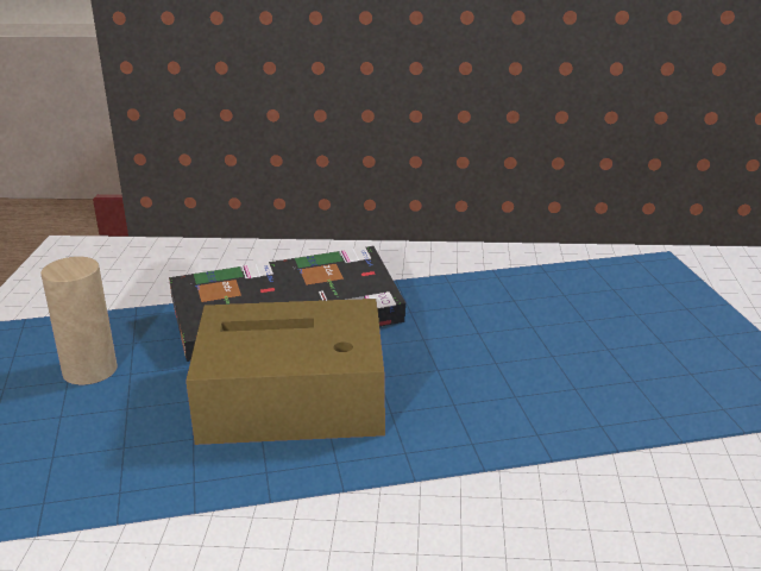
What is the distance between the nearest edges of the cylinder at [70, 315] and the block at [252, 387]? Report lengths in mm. 71 millimetres
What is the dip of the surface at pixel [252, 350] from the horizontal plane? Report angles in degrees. 0 deg
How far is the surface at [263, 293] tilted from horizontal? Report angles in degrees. 10 deg
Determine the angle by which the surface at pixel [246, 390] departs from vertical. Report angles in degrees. 0 deg
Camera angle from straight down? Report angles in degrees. 62 deg
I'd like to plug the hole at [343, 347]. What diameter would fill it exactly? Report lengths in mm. 13 millimetres
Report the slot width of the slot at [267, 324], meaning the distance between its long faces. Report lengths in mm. 14 millimetres
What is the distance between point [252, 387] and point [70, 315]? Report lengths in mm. 153 millimetres
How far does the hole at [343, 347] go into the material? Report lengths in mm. 6 millimetres
